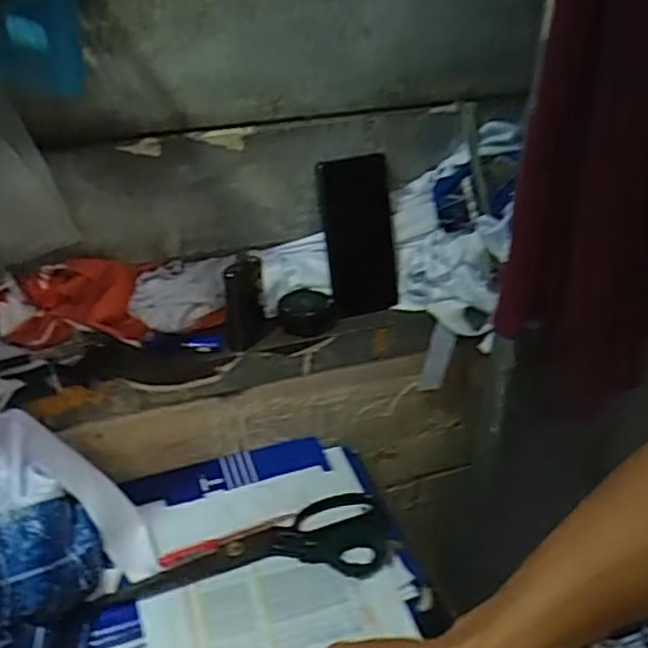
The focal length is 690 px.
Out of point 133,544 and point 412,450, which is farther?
point 412,450

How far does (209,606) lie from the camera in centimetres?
62.5

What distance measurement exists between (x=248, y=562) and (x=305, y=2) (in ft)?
1.70

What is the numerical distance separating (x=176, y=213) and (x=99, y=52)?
0.16 m

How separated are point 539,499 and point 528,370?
1.283 ft

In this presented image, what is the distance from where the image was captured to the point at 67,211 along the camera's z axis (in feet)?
2.08

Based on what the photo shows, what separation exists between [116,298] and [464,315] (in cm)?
37.2

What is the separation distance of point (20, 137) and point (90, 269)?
0.14 meters

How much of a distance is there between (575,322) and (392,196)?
0.783 feet

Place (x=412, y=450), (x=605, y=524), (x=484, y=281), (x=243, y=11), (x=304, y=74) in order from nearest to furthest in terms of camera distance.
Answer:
(x=605, y=524) < (x=243, y=11) < (x=304, y=74) < (x=484, y=281) < (x=412, y=450)

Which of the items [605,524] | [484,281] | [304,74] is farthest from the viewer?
[484,281]

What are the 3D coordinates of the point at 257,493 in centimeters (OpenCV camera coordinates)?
(-6.9, 17.7, 72.5)

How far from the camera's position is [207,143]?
26.00 inches

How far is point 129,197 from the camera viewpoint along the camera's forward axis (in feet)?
2.21

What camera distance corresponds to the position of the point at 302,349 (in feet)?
2.39

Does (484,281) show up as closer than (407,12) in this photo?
No

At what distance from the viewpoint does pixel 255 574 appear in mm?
652

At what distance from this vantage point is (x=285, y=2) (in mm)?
611

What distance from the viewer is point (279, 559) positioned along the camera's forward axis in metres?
0.66

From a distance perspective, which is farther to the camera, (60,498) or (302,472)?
(302,472)

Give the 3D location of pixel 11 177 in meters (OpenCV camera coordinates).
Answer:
(-0.260, -0.122, 0.577)

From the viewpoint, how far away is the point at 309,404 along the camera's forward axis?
787 mm

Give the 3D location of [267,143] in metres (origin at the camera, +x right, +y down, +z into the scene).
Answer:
(-0.056, -0.178, 0.683)
